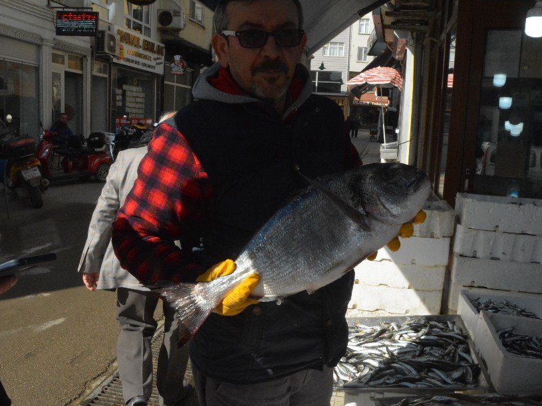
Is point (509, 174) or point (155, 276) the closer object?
point (155, 276)

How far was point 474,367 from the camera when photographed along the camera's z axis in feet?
10.8

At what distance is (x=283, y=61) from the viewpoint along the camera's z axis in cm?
191

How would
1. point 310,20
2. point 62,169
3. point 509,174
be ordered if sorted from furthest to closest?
point 62,169, point 310,20, point 509,174

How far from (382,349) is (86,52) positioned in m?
17.2

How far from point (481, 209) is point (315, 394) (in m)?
2.64

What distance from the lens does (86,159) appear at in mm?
13619

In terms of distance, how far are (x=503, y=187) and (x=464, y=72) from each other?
127 cm

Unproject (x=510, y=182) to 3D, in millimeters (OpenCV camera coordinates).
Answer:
(2521, -217, 5460)

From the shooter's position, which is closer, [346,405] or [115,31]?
[346,405]

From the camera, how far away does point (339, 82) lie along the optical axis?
55365 millimetres

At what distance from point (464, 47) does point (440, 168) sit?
168 centimetres

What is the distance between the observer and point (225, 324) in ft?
6.04

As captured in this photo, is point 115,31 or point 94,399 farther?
point 115,31

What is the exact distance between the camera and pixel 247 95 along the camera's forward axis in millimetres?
1879

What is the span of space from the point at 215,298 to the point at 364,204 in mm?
575

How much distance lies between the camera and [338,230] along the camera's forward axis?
1.73m

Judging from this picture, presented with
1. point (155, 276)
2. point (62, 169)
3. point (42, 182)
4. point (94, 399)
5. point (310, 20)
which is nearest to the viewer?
point (155, 276)

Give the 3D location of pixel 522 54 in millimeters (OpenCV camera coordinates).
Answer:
(2540, -1498, 5253)

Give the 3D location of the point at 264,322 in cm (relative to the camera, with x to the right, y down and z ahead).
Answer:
(-2, 42, 182)

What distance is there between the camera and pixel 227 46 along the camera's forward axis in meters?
1.95

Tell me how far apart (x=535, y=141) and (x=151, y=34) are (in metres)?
20.3

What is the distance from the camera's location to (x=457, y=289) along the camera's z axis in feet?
14.0
